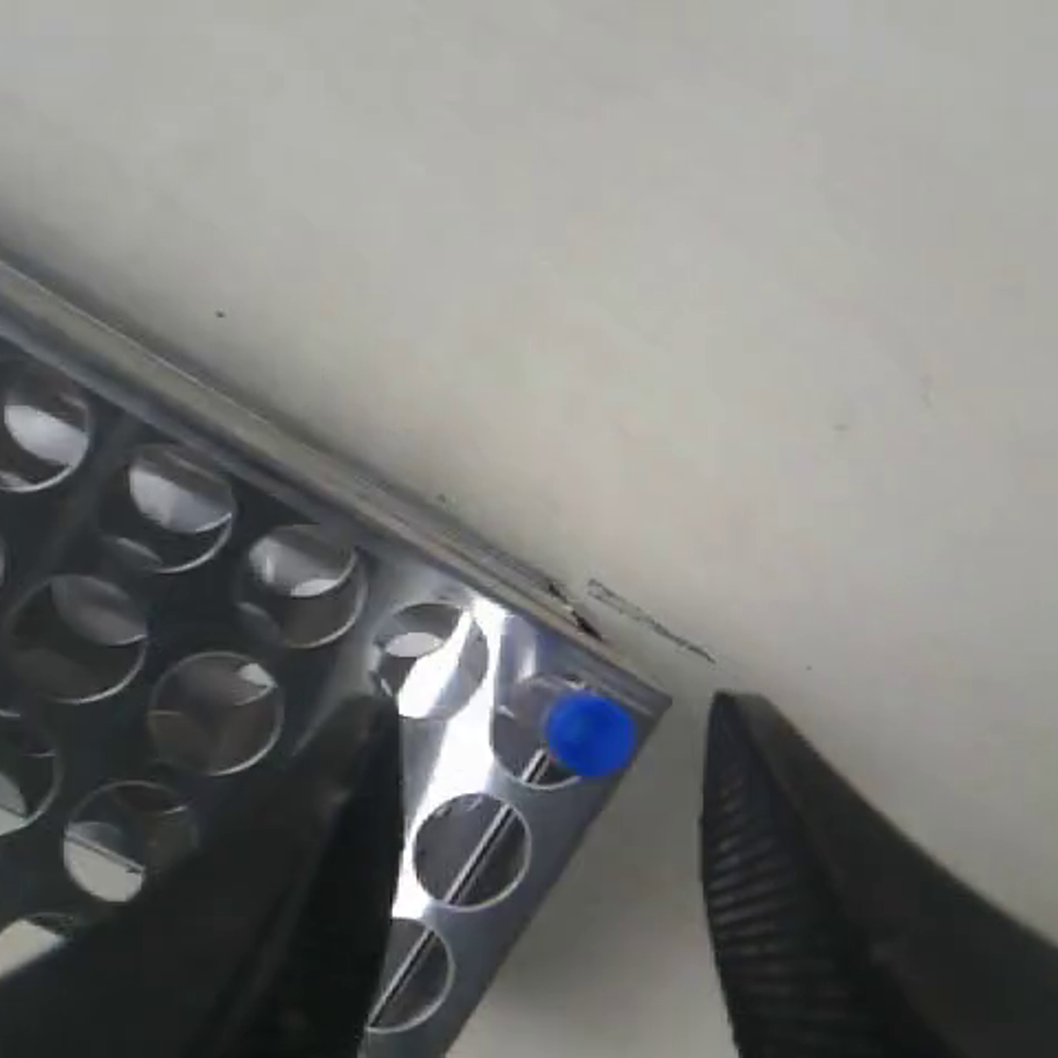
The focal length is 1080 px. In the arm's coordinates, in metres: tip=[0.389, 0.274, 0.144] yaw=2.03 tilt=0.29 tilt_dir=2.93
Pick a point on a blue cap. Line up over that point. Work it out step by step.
Blue cap: at (589, 726)
Where the gripper would land: (477, 608)
Gap right in the picture ≈ 0.014 m
Gap up in the picture ≈ -0.010 m
Picture right, in the arm's axes = (cos(yaw), sin(yaw)) = (cos(2.03), sin(2.03)) = (-0.443, 0.896)
Picture up, in the arm's axes = (-sin(yaw), cos(yaw)) = (-0.896, -0.443)
Move = gap right × picture right + gap up × picture up = 0.014 × (-0.443, 0.896) + (-0.010) × (-0.896, -0.443) = (0.003, 0.017) m
New position = tip + move = (0.389, 0.274) + (0.003, 0.017) = (0.392, 0.291) m
Distance to move = √(0.003² + 0.017²) = 0.017 m
Already lined up (within 0.02 m)? 0.017 < 0.02, so yes
